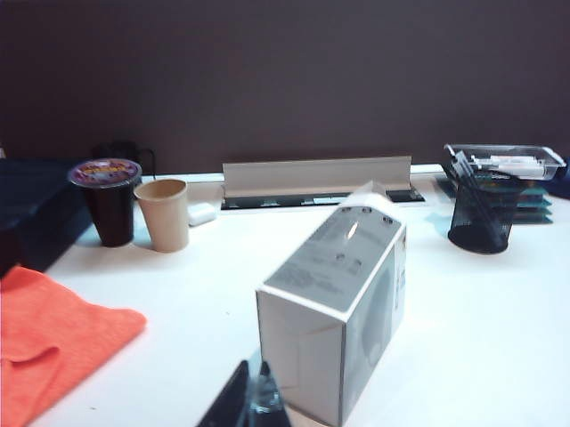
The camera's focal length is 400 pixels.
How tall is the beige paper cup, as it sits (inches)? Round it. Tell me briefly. As it sits, the beige paper cup is 4 in tall.
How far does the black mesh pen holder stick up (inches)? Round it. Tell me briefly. The black mesh pen holder rises 4 in from the table.
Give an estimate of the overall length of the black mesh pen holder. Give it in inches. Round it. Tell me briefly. The length of the black mesh pen holder is about 5 in.
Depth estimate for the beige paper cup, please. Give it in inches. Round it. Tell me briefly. Seen from the camera, the beige paper cup lies at a depth of 22 in.
